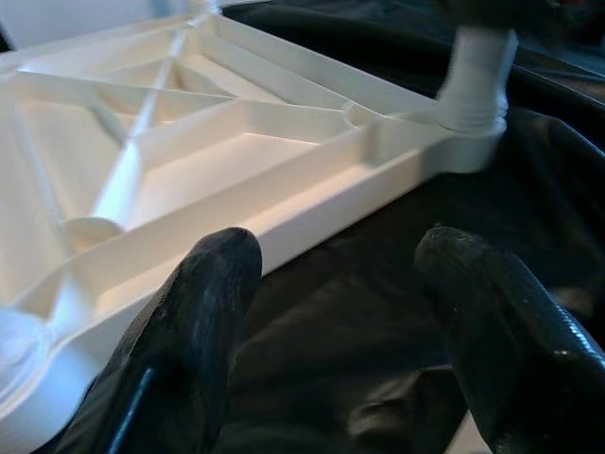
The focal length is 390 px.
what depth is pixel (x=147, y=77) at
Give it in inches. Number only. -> 16.4
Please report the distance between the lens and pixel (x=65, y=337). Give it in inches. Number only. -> 6.3
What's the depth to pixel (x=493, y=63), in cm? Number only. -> 26.9
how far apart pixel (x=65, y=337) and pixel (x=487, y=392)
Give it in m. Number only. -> 0.164
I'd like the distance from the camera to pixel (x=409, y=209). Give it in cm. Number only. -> 26.4
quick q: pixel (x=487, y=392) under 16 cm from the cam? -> Yes
